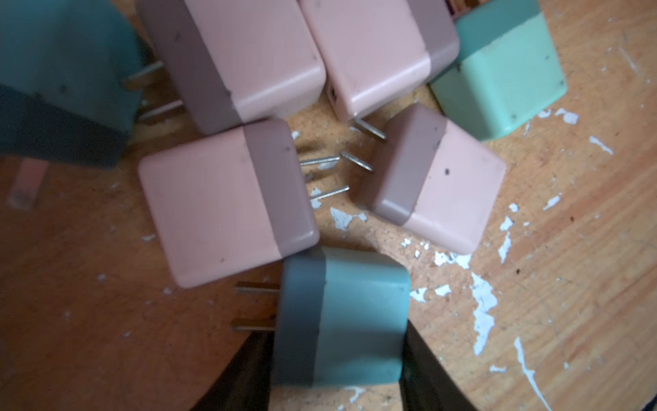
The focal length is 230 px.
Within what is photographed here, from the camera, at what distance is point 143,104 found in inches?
3.39

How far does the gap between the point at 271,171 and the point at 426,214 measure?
5.4cm

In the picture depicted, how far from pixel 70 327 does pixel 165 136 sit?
7.4 centimetres

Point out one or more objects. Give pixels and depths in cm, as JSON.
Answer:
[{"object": "blue plug", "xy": [340, 320], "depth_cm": 7.4}, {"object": "desk", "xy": [569, 284], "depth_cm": 12.7}]

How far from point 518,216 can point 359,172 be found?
0.089 m

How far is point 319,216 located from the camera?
0.099 m

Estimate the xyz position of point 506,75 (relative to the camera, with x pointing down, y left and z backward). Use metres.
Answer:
(-0.043, -0.066, -0.086)

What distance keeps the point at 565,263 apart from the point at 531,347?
0.047 meters

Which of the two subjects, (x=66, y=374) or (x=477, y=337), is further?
(x=477, y=337)

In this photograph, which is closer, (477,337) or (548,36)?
(548,36)

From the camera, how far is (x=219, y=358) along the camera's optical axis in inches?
3.67

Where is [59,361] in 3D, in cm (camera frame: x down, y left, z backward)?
(5.5, 9.8, -8.3)

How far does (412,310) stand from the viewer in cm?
10.9

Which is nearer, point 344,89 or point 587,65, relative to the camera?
point 344,89

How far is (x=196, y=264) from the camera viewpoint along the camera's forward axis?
6.8cm

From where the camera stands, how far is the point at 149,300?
0.289 feet

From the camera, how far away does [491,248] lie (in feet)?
0.384

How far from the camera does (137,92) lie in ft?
0.260
